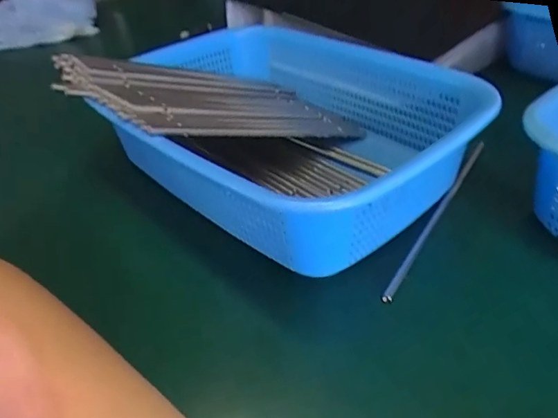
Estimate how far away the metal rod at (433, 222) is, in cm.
34.1
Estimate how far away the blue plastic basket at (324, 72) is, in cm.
36.1
